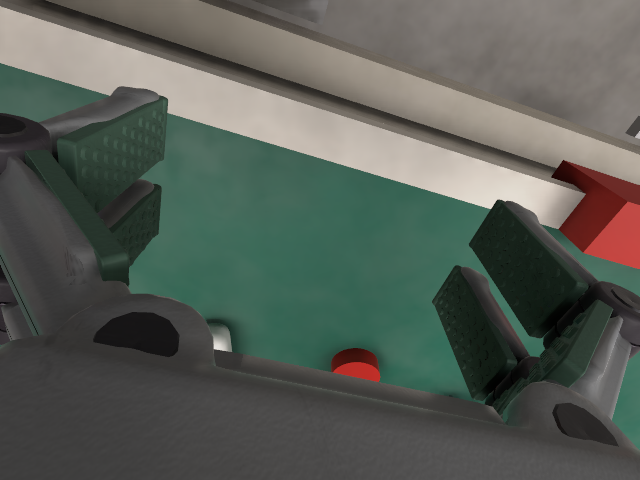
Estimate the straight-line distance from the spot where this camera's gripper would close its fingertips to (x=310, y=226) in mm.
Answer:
135

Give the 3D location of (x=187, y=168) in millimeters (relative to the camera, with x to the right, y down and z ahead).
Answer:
(-89, -48, 239)

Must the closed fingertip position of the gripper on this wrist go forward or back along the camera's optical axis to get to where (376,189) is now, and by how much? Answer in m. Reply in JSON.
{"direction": "forward", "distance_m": 0.118}

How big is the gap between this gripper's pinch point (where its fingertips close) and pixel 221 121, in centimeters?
12.9

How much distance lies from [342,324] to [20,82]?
0.923ft

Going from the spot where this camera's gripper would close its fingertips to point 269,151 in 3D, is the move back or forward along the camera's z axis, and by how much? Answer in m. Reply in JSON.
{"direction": "forward", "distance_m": 0.103}

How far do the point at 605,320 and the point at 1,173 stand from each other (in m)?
0.119

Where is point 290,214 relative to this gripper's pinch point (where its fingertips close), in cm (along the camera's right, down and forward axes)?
(-2.2, -1.0, 12.9)

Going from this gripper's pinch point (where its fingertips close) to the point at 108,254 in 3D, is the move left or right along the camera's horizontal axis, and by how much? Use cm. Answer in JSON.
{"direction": "left", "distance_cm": 2.9}

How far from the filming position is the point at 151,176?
0.796 ft

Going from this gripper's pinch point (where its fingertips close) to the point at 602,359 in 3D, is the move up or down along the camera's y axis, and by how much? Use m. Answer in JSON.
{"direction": "down", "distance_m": 0.030}

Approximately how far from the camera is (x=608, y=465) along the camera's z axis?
0.040 meters

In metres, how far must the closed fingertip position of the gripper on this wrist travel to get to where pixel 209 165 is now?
0.138

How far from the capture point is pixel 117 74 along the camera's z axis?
20.8 cm

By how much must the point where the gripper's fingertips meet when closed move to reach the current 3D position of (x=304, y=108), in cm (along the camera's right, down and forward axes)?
(-1.0, -7.1, 8.8)

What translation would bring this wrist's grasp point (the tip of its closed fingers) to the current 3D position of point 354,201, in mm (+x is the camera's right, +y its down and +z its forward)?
(24, -19, 123)

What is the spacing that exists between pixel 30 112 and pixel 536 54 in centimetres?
119.0

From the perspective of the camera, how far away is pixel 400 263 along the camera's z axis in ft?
0.923

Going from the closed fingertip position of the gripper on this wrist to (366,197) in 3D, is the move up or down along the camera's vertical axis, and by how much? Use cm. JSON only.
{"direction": "up", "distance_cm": 2.1}

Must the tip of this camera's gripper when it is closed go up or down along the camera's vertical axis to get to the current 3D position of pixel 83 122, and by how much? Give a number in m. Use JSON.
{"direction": "up", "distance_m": 0.017}
